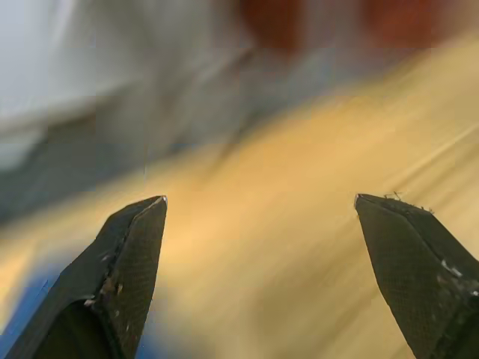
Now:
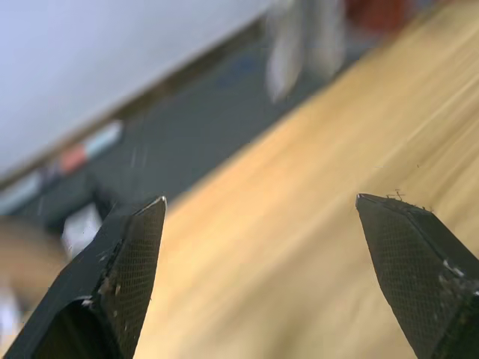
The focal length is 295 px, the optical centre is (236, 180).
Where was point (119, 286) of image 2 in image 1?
on the gripper
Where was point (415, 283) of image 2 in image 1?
on the gripper
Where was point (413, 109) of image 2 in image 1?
[279, 243]
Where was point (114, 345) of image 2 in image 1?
on the gripper
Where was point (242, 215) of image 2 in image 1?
out of view
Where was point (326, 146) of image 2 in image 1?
hidden
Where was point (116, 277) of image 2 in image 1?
on the gripper
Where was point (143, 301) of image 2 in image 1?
on the gripper
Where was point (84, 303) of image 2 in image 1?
on the gripper
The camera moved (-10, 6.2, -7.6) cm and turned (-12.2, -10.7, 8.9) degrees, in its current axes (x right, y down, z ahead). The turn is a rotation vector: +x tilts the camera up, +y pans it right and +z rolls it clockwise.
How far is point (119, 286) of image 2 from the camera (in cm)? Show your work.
In image 1: it moves with the camera, so can't triangulate
Depth by eye ≈ 6.3 cm
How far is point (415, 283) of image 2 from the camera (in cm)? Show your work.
In image 1: it moves with the camera, so can't triangulate
Depth by eye ≈ 7.0 cm
